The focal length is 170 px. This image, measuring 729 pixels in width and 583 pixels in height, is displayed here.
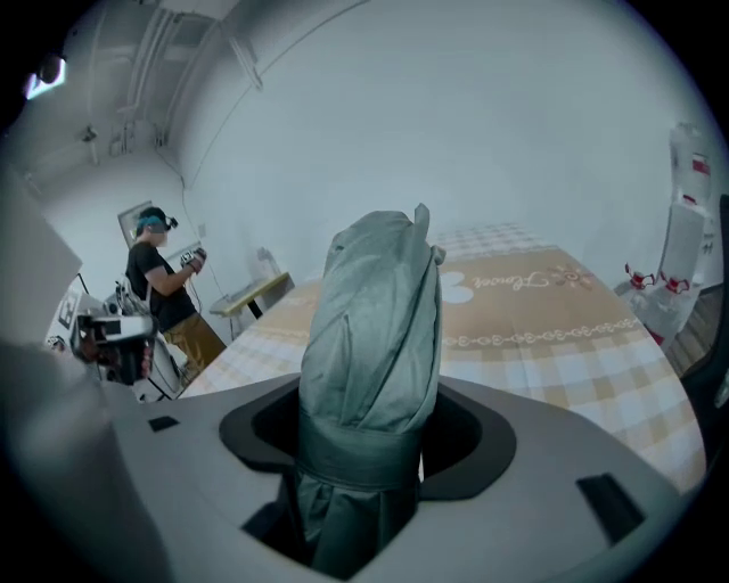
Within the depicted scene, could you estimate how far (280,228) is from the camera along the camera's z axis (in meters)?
1.20

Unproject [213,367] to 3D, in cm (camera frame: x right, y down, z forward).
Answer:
(-48.7, 25.1, 42.8)

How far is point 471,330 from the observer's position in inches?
9.83

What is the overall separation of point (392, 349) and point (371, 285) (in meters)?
0.03

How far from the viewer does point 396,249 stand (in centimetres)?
9.4

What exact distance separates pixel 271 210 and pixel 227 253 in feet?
3.64

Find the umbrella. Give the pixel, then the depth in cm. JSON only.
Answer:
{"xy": [376, 331], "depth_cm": 7.9}

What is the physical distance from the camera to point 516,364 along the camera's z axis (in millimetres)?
171

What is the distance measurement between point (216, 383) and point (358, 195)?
997 millimetres

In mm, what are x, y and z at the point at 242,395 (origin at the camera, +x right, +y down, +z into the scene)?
(-57, 50, 64)

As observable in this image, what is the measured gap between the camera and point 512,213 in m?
0.60

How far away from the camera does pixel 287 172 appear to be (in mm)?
937

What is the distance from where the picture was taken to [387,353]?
77 millimetres

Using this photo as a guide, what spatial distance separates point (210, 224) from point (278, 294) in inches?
51.64

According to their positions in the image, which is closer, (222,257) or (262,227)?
(262,227)

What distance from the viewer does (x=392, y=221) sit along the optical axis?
102 mm

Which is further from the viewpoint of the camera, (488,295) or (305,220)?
(305,220)

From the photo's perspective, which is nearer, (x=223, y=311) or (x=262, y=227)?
(x=223, y=311)
